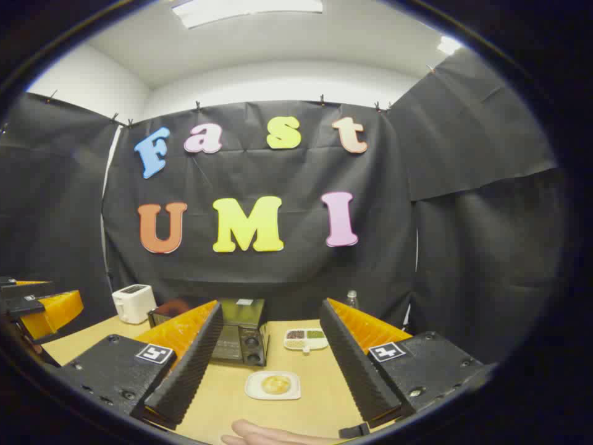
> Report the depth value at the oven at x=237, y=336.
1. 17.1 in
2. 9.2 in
1
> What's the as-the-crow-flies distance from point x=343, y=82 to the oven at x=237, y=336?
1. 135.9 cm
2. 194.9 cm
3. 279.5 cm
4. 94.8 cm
2
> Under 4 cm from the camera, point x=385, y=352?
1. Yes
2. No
2
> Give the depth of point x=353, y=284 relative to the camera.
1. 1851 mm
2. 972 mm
2
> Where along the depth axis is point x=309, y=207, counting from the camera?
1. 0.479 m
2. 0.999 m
2
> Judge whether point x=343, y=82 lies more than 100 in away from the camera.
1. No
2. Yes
1
